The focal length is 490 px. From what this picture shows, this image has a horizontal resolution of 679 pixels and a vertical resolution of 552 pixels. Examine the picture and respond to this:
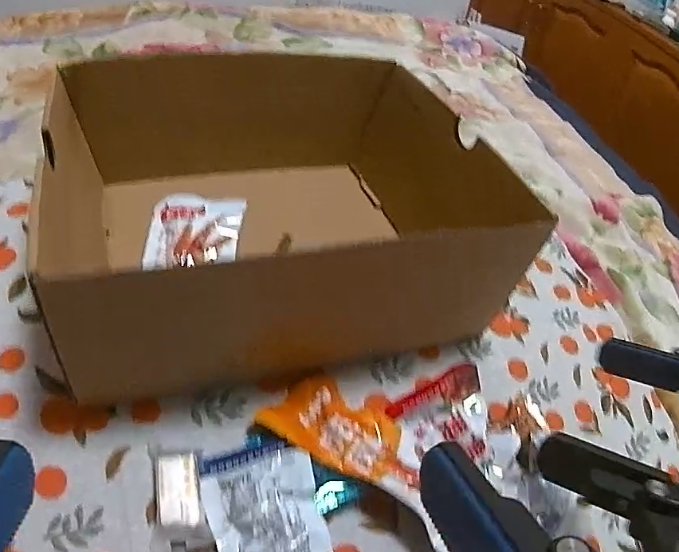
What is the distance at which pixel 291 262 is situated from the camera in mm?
224

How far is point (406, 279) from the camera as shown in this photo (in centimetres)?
27.6

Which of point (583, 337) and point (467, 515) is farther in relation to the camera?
point (583, 337)

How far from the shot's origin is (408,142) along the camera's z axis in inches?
17.26

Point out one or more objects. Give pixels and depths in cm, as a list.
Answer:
- open cardboard box [282,307]: 24.9 cm
- teal packet [334,494]: 25.2 cm
- orange pouch [334,426]: 28.1 cm
- white printed sachet [274,518]: 23.1 cm
- small silver packet [176,486]: 23.5 cm
- red-and-white pouch [449,410]: 31.4 cm

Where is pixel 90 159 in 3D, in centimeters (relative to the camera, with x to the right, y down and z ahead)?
(-20.9, -10.4, 37.4)

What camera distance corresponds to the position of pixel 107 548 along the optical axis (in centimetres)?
21.0

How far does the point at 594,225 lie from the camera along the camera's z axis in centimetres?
61.6

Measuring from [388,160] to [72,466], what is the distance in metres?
0.377

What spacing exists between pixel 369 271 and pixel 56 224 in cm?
16.9

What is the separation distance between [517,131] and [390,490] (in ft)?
2.289

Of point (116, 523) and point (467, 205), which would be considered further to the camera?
point (467, 205)

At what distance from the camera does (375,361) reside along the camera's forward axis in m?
0.347

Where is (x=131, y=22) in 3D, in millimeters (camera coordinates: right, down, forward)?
(-361, -485, 769)

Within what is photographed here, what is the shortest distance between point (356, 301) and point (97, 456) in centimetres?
17.5

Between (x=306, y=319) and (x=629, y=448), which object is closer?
(x=306, y=319)

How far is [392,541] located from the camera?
0.259m

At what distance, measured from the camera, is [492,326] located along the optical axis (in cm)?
40.4
